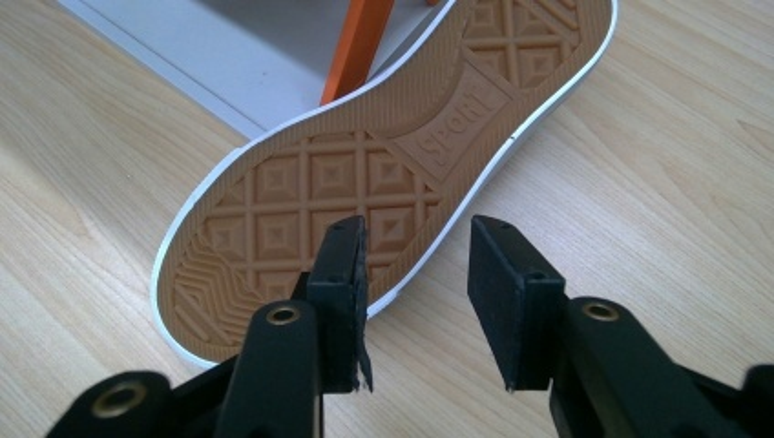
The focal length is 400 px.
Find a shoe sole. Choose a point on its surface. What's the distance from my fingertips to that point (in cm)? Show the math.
Where the fingertips would meet: at (417, 241), depth: about 11.2 cm
Shoe sole: at (387, 157), depth: about 16.8 cm
Ahead = object depth - fingertip depth = 16.8 - 11.2 = 5.6 cm
Right of the fingertips: about -0.8 cm
Down from the fingertips: about -3.2 cm
Total distance = sqrt(ahead^2 + right^2 + down^2) = sqrt(5.6^2 + (-0.8)^2 + (-3.2)^2) = 6.5 cm
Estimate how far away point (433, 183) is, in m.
0.167
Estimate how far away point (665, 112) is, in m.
0.239
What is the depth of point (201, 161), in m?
0.231
